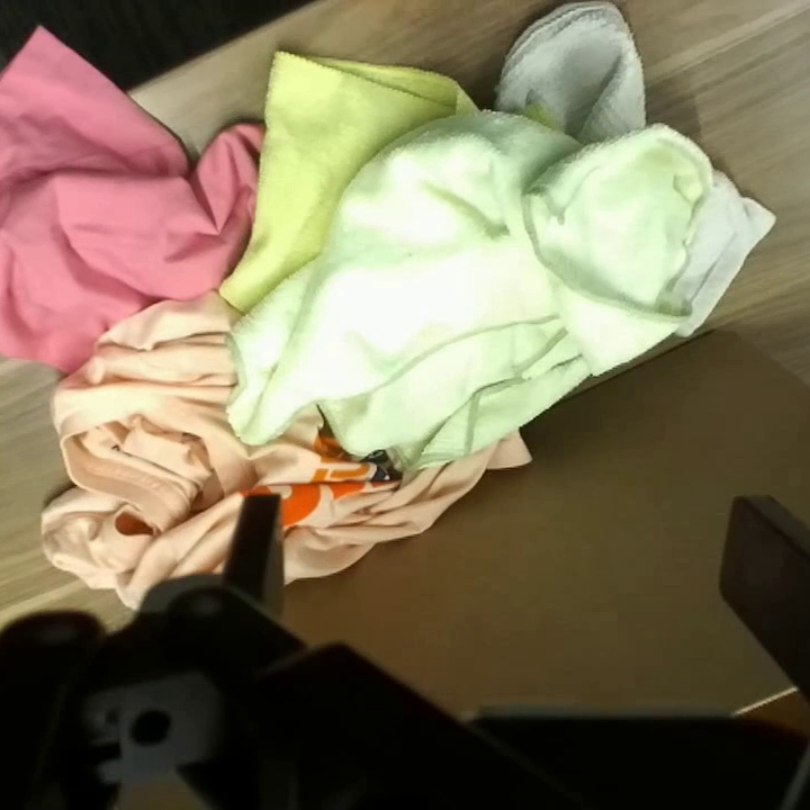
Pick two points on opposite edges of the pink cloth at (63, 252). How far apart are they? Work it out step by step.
True span ≈ 15.9 cm
Edge pixels: (17, 357), (131, 101)
Apparent span = √((131 - 17)² + (357 - 101)²) = 280 px
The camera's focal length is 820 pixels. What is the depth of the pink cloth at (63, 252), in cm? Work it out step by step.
Depth = focal length × true span / apparent span = 820 × 15.9 / 280 = 46.6 cm
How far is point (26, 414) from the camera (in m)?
0.539
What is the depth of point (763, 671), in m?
0.396
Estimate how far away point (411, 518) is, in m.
0.551
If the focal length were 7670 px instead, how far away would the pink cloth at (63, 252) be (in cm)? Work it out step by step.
Depth = focal length × true span / apparent span = 7670 × 15.9 / 280 = 435.5 cm
